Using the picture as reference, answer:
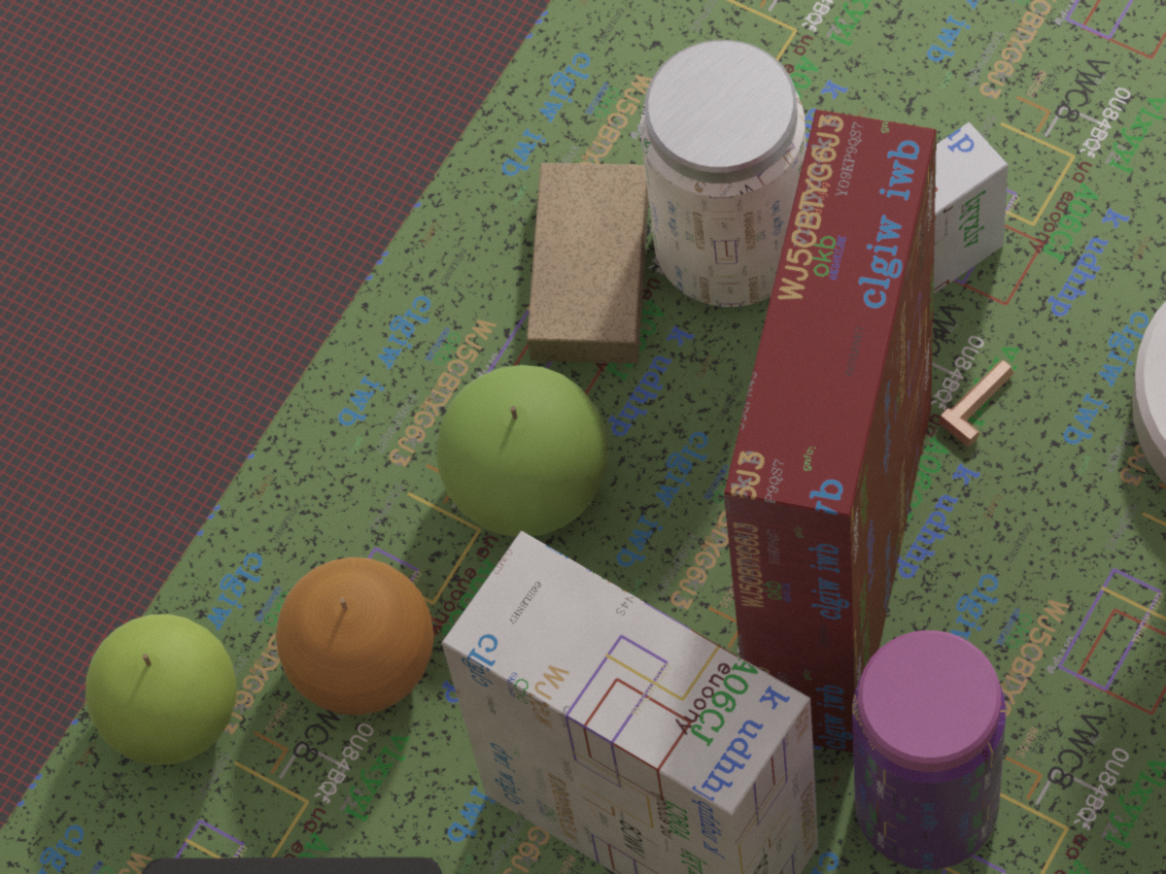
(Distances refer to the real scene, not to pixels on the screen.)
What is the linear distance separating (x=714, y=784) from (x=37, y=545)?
1.386m

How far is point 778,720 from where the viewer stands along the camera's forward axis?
161.4 centimetres

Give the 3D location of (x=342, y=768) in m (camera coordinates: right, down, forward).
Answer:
(-0.116, 0.160, 1.830)

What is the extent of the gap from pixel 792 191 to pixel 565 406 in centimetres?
15.2

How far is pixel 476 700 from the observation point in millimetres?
1686

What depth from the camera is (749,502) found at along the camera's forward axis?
1570mm

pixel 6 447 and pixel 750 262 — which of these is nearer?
pixel 750 262

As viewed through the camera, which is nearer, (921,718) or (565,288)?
(921,718)

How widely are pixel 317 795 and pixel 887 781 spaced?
29.8cm

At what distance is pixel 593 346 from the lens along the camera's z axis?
6.217 feet

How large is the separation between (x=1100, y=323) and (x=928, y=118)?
5.77 inches

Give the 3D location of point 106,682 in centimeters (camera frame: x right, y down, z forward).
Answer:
(-22.6, 11.6, 179.2)

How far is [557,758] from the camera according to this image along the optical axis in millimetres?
1688

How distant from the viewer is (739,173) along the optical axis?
1.796 meters

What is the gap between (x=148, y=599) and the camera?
287.8cm

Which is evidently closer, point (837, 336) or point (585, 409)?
point (837, 336)

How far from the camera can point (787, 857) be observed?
1744 mm

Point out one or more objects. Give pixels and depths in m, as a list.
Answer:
- jar [722,169]: 1.793 m
